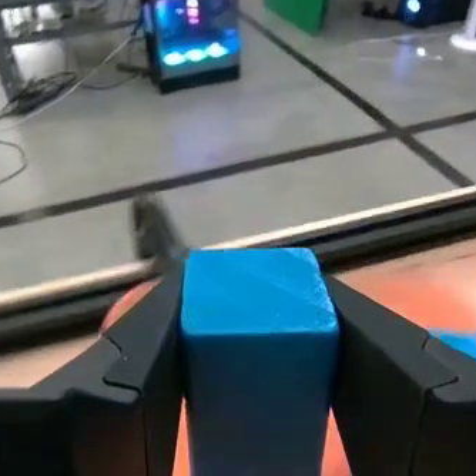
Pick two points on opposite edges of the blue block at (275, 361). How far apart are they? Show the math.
True span ≈ 2.8 cm
Opposite edges: (184, 361), (335, 361)
Apparent span = 335 - 184 = 151 px
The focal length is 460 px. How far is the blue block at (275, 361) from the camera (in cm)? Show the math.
Depth = focal length * true span / apparent span = 460 * 2.8 / 151 = 8.5 cm
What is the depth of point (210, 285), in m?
0.095
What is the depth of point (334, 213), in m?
1.642
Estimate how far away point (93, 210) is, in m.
1.731
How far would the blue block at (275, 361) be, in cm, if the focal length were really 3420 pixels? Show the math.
Depth = focal length * true span / apparent span = 3420 * 2.8 / 151 = 63.4 cm
